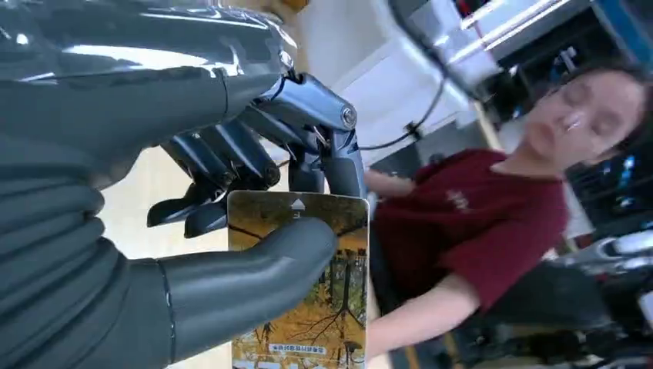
1. I'd like the distance from the camera to the surface at (x=362, y=126). Use metres. Format: JSON
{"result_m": 0.469}
2. Report the depth value at the surface at (x=554, y=199). Use metres. Format: JSON
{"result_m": 0.649}
3. I want the one farther from the camera, the surface at (x=169, y=174) or the surface at (x=426, y=105). Format: JSON
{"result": "surface at (x=426, y=105)"}
4. Is the surface at (x=379, y=139) more distant from the camera than 1 m? Format: JSON
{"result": false}
